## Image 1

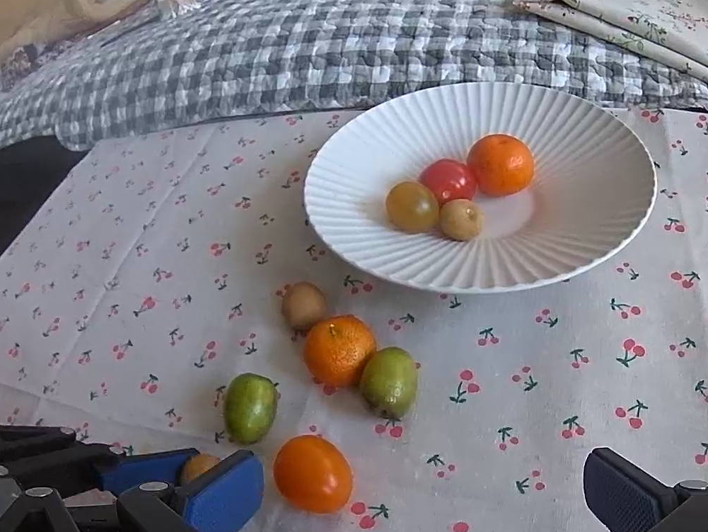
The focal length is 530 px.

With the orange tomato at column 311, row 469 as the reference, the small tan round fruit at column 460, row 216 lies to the right in the picture.
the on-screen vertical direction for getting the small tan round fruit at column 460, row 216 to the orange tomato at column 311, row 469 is down
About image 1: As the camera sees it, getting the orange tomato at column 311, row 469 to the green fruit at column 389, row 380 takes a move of 0.033 metres to the right, 0.037 metres up and 0.028 metres forward.
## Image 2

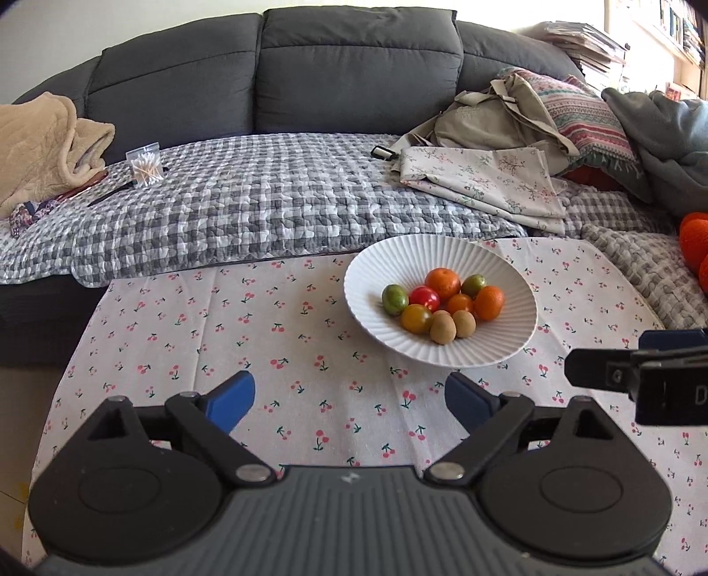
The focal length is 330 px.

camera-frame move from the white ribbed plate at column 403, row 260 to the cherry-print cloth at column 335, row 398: 0.081 metres to the left, 0.138 metres down and 0.119 metres back
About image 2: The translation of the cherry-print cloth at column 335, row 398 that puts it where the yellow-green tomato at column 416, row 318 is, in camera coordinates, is 0.078 metres to the right, 0.071 metres up and 0.028 metres forward.
